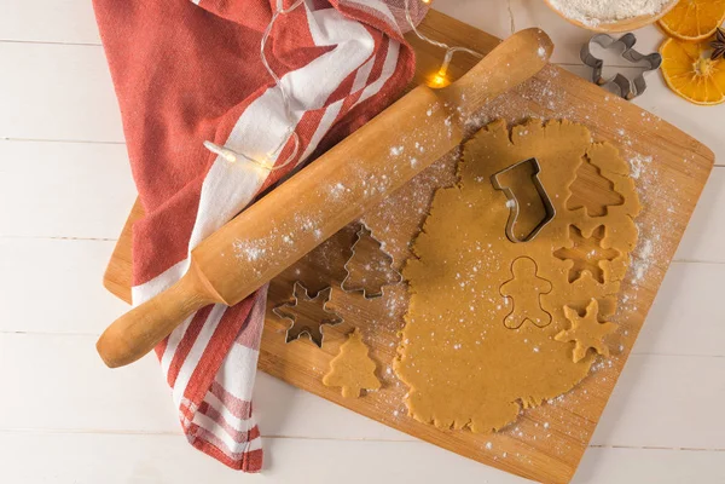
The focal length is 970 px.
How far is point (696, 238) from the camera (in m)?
0.834
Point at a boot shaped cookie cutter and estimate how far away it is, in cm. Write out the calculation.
Location: (515, 201)
Endpoints: (518, 162), (528, 241)
Size in pixels = sqrt((528 - 518)^2 + (241 - 162)^2) = 80 px
Physical size: about 6.3 cm
Distance from the camera = focal length * physical size / size in pixels = 970 * 6.3 / 80 = 76.4 cm
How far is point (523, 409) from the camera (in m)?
0.793
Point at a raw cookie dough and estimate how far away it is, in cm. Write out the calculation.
Location: (483, 263)
Endpoints: (440, 425), (585, 127)
Size in pixels = sqrt((585 - 440)^2 + (425 - 127)^2) = 331 px
Physical size: about 26.6 cm
Distance from the camera = focal length * physical size / size in pixels = 970 * 26.6 / 331 = 78.0 cm
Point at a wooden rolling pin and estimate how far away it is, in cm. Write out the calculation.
Location: (325, 196)
Endpoints: (100, 356), (546, 36)
Size in pixels = sqrt((546 - 100)^2 + (356 - 36)^2) = 549 px
Physical size: about 40.0 cm
Distance from the camera = focal length * physical size / size in pixels = 970 * 40.0 / 549 = 70.7 cm
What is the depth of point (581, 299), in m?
0.790
